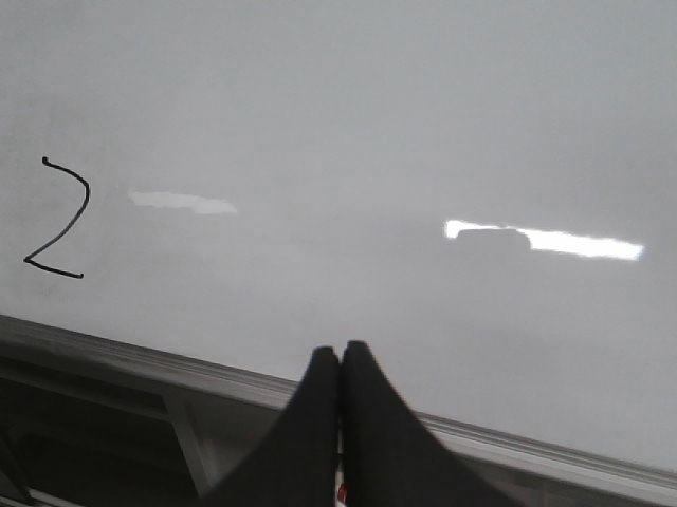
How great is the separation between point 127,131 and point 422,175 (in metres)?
0.20

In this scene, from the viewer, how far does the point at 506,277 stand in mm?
287

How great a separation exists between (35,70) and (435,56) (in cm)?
28.4

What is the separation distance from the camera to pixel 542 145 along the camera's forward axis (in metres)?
0.28

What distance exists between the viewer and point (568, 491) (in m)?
0.28

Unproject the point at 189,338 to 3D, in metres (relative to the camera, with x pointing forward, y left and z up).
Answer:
(0.348, 0.102, -0.064)

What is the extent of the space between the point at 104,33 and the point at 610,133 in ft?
1.05

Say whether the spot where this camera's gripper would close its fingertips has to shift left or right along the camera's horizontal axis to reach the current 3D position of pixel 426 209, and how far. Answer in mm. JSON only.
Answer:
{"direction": "right", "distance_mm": 48}

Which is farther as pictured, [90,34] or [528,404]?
[90,34]

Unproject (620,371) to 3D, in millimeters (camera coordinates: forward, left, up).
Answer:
(275, -146, -68)

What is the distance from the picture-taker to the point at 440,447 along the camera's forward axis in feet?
0.24

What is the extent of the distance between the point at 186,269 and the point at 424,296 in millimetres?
159

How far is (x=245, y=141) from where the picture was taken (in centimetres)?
32.7

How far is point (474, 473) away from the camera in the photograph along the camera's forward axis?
0.07 metres

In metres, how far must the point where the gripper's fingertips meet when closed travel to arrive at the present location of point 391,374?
0.20

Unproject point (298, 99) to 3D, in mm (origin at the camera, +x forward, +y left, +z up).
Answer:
(314, 27, 86)

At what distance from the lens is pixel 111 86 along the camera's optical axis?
0.35 metres

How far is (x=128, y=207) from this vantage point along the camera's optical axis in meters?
0.36

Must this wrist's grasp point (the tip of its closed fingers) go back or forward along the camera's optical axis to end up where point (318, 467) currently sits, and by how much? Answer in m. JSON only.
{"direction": "back", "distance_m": 0.048}

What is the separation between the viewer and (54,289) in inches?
14.86

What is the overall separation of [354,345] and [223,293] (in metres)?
0.24

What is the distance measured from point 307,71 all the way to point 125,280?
0.620 ft

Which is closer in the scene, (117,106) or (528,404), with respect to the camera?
(528,404)

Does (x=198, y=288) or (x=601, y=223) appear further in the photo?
(x=198, y=288)

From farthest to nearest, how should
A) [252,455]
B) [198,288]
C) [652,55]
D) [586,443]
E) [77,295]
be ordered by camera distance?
1. [77,295]
2. [198,288]
3. [586,443]
4. [652,55]
5. [252,455]

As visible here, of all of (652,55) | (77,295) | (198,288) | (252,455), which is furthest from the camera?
(77,295)

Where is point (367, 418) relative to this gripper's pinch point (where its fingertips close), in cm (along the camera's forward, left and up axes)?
(-3.5, -0.3, 0.4)
